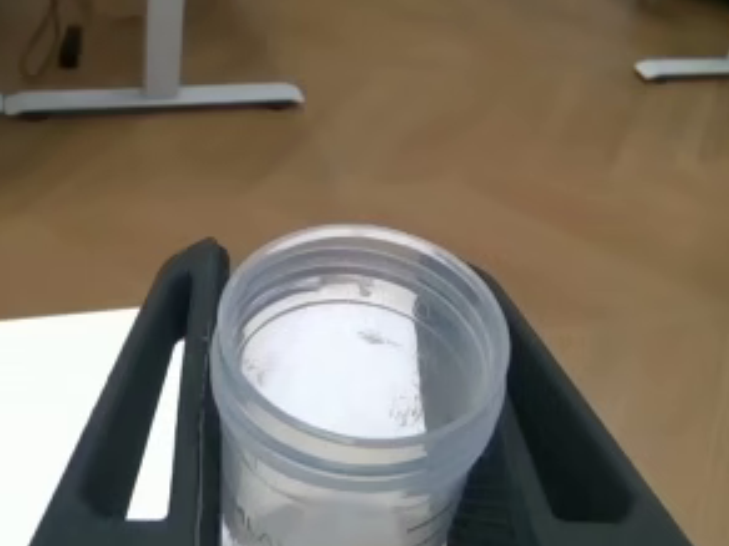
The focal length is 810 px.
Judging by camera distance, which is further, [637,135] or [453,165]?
[637,135]

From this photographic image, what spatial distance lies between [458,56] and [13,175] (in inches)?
43.42

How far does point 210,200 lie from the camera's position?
4.738ft

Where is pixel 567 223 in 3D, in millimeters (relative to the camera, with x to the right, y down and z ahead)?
(382, -93, 1619)

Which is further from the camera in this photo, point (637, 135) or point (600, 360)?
point (637, 135)

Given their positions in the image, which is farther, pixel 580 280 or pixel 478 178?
pixel 478 178

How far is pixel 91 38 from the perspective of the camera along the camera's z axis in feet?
5.784

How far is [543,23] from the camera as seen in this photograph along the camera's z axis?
2.214 meters

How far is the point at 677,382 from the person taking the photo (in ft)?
4.488

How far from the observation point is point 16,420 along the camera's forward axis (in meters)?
0.246

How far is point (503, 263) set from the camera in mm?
1493

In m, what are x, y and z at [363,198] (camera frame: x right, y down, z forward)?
(-0.007, -0.139, 1.542)

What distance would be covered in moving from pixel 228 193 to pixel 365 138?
35.2cm

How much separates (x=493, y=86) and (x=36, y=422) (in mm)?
1797

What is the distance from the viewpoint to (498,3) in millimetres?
2252

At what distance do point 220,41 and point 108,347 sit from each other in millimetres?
1691

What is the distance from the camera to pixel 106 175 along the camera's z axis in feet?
4.709

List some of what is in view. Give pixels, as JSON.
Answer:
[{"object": "clear test tube", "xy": [355, 430]}]
